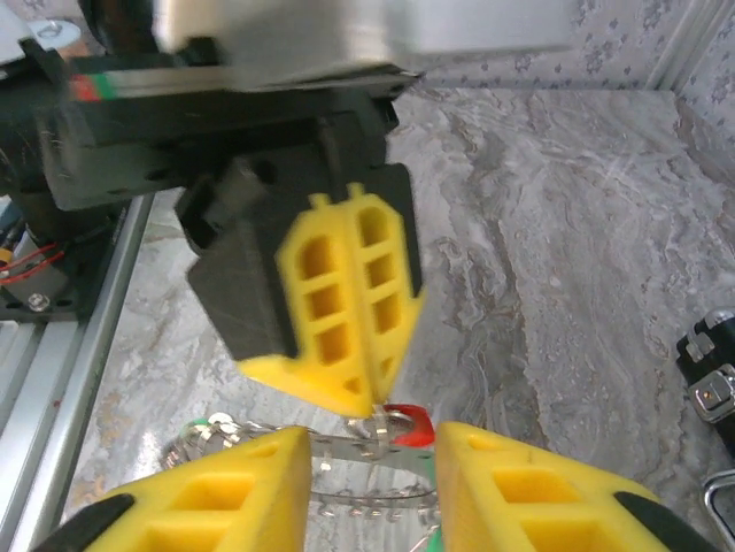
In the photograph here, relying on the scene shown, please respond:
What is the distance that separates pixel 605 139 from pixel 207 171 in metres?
0.589

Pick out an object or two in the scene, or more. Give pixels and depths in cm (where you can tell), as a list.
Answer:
- keyring (368, 477)
- red key (408, 426): 13.5 cm

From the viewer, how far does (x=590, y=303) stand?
0.386 meters

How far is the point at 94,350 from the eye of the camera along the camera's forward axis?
326 mm

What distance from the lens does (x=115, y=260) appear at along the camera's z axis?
380mm

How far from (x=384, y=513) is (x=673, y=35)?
77.3 cm

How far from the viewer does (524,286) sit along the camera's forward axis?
0.393 m

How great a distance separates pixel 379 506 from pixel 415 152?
380 mm

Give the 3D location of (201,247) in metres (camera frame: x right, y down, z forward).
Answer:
(-0.052, -0.009, 0.139)

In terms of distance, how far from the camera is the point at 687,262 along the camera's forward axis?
0.428 meters

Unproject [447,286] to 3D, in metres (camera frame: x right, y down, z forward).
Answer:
(0.067, 0.009, 0.387)

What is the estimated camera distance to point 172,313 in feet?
1.150

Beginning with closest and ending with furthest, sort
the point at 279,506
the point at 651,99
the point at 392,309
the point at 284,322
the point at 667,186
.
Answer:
the point at 279,506, the point at 284,322, the point at 392,309, the point at 667,186, the point at 651,99

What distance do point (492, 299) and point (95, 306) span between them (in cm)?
32.1

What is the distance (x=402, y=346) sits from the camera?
0.132 m

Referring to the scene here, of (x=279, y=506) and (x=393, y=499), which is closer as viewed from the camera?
(x=279, y=506)

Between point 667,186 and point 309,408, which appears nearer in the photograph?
point 309,408

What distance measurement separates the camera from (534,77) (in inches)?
26.93
